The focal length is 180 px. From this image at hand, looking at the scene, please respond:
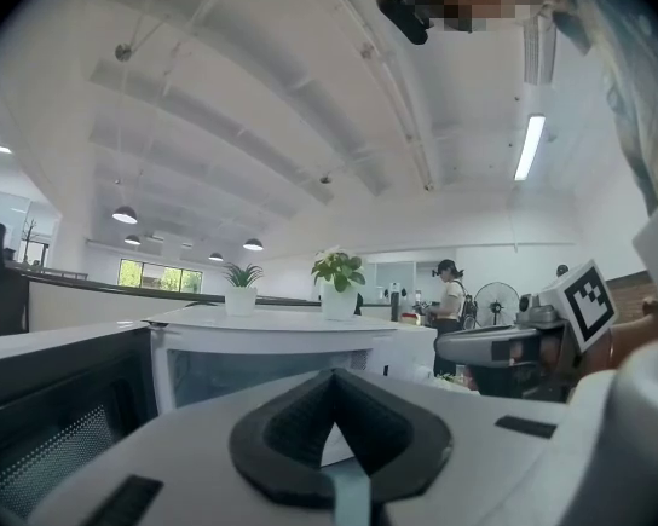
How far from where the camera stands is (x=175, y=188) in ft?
11.612

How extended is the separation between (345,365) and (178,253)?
21.606 feet

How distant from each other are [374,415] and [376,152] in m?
3.595

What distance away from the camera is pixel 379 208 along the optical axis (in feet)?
13.067

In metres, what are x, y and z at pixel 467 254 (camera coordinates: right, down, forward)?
(2.646, -0.193, 3.001)

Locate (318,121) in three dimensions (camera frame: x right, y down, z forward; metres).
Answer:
(-0.157, -2.142, 2.390)

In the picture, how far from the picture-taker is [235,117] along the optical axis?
7.776ft

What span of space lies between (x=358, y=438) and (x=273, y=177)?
4459mm

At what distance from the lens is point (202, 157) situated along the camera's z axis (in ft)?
10.080

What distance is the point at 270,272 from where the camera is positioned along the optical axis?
5.407 m

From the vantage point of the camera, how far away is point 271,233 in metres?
5.635

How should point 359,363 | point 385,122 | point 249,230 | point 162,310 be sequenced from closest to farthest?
point 359,363 → point 162,310 → point 385,122 → point 249,230

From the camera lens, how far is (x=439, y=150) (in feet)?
7.996

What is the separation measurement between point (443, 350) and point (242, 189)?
4.911 meters

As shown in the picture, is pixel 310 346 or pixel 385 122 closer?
pixel 310 346

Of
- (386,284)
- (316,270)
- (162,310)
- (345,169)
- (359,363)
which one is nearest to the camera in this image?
(359,363)

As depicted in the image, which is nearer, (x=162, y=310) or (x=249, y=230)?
(x=162, y=310)

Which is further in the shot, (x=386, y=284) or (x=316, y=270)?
(x=386, y=284)

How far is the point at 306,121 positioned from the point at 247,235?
4.304 metres

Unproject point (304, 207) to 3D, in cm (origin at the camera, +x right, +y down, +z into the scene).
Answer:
(-70.0, -158.3, 505.2)

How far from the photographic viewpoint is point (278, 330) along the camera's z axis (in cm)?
20.4

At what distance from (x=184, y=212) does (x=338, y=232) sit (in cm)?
437.1

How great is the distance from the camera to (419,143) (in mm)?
2362
